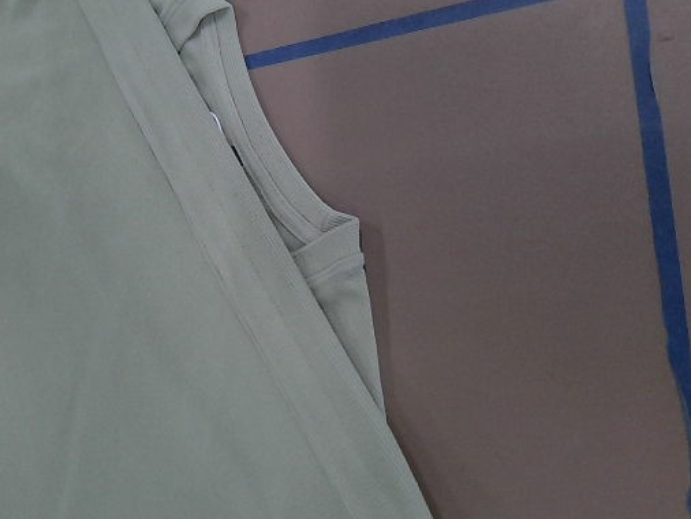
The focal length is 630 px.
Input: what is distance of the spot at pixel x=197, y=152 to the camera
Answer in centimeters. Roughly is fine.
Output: approx. 38 centimeters
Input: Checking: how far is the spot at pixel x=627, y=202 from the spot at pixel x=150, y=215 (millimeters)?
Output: approx. 273 millimeters
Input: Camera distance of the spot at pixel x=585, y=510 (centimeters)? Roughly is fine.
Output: approx. 31 centimeters
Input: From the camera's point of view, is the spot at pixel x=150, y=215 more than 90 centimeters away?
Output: no
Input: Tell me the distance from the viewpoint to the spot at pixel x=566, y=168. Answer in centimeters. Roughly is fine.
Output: approx. 32 centimeters
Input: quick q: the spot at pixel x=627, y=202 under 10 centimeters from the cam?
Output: no
